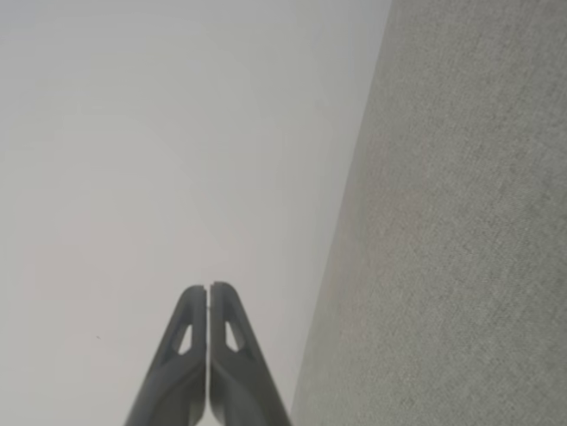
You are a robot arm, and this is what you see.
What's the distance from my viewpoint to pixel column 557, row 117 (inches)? 7.2
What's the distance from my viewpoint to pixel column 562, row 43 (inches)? 7.2
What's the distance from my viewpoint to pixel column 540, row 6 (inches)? 7.7
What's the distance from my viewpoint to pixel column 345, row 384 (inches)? 15.6
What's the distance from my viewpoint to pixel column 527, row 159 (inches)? 7.8
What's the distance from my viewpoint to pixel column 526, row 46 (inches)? 8.0
